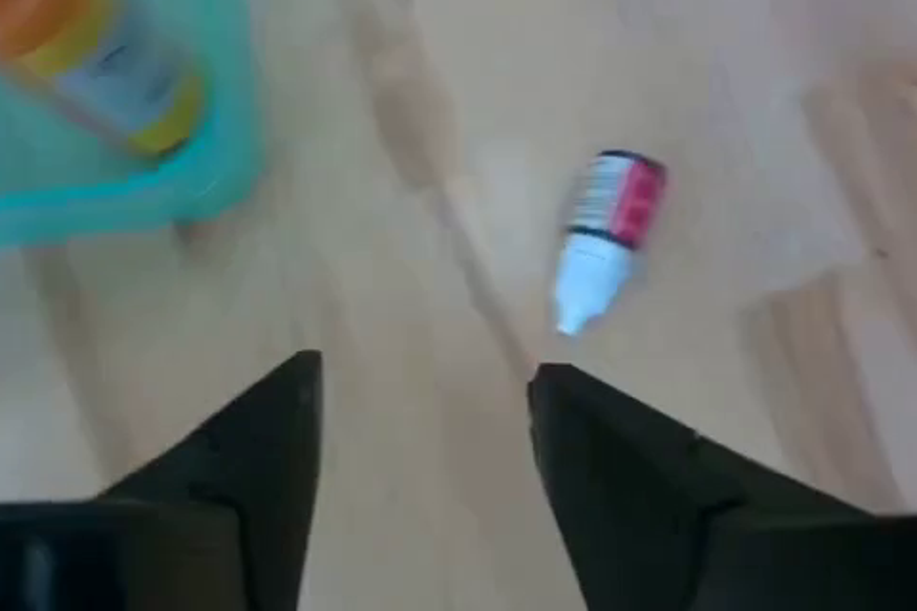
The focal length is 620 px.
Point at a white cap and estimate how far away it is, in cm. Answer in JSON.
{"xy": [595, 260], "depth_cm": 15.6}
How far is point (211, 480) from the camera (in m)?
0.06
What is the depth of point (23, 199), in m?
0.18
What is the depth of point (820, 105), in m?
0.17
